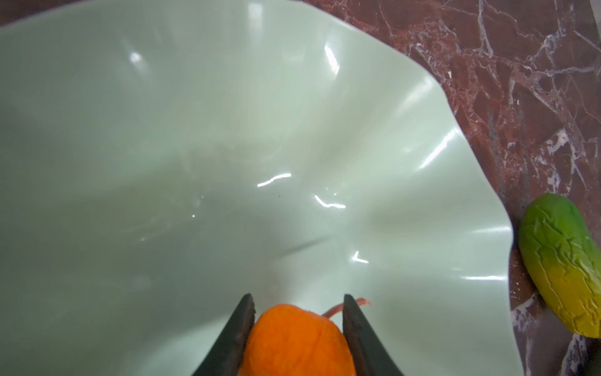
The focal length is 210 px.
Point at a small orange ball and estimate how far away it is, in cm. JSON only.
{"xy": [297, 343], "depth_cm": 6.8}
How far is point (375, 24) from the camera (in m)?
0.171
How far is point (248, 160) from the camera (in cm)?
11.6
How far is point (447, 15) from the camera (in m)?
0.201
